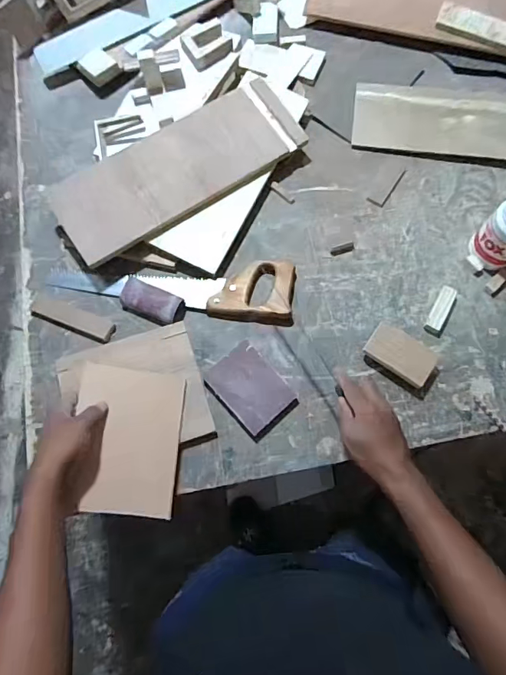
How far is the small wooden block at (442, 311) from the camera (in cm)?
72.9
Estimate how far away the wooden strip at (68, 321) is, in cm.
73.5
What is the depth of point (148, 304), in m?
0.714
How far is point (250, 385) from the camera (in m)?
0.685
